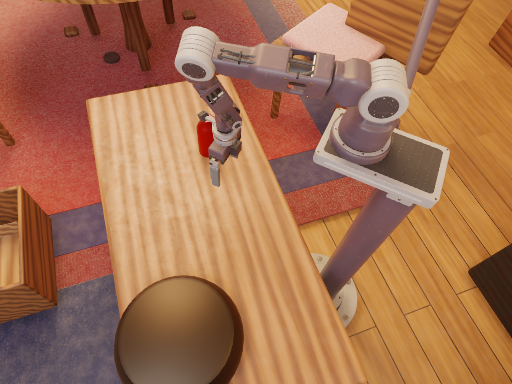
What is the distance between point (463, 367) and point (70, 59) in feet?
8.588

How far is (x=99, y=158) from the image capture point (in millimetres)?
1328

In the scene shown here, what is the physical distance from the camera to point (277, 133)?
79.22 inches

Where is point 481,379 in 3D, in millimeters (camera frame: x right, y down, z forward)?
(904, 751, 1442)

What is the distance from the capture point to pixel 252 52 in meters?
0.623

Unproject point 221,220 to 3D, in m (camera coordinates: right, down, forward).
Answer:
(-0.118, 0.097, 1.227)

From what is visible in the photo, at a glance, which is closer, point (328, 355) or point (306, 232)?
point (328, 355)

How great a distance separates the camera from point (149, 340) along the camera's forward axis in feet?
3.050

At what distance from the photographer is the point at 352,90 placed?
0.613 m

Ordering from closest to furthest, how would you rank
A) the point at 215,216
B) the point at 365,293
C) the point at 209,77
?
the point at 209,77, the point at 215,216, the point at 365,293

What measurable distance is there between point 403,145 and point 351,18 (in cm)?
115.0

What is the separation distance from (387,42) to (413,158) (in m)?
1.097

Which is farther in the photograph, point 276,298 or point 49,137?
point 49,137

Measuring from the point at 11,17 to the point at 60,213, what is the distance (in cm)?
162.0

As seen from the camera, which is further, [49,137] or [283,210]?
[49,137]

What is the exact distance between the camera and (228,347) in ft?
3.065

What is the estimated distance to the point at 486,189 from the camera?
1945 millimetres

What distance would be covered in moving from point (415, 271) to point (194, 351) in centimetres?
116.7

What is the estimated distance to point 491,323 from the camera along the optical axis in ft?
5.131

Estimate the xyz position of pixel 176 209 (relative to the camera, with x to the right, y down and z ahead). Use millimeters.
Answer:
(-273, 60, 1237)

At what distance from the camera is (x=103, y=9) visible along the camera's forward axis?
8.226 ft

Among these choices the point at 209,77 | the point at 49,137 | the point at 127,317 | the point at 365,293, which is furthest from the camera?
the point at 49,137

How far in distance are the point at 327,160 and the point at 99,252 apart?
1.239 meters
